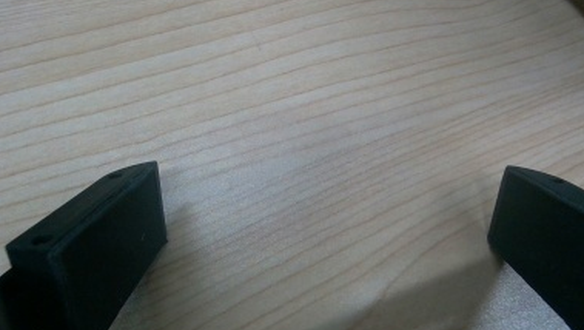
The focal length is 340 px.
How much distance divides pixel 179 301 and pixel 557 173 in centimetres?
12.4

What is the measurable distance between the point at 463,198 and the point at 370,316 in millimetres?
47

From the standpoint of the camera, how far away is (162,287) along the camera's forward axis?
0.308 ft

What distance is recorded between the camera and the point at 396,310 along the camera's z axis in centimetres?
9.1

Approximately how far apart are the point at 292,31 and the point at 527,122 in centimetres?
9.1

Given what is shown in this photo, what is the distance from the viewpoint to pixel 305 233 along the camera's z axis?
100mm

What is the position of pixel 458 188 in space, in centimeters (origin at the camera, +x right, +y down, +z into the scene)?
(5.3, 0.8, 10.5)

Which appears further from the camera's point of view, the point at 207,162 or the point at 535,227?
the point at 207,162

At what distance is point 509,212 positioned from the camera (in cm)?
8.0

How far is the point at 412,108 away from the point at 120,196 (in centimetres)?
9.4

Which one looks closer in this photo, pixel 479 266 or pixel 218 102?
pixel 479 266

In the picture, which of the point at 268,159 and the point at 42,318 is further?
the point at 268,159

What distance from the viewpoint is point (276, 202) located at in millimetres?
104

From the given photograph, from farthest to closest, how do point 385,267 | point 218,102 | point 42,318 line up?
1. point 218,102
2. point 385,267
3. point 42,318

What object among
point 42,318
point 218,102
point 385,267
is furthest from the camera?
point 218,102

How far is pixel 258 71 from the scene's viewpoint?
0.123 metres

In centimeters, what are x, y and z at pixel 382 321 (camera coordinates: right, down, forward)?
(2.5, 4.2, 9.0)

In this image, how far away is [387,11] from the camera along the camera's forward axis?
0.134 metres

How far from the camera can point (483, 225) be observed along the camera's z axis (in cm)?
10.1

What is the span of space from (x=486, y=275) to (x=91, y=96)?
0.463 feet

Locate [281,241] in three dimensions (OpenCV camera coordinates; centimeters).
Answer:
(-0.3, 2.3, 9.9)

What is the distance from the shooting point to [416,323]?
90mm

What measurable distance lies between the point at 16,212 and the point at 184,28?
0.085 meters
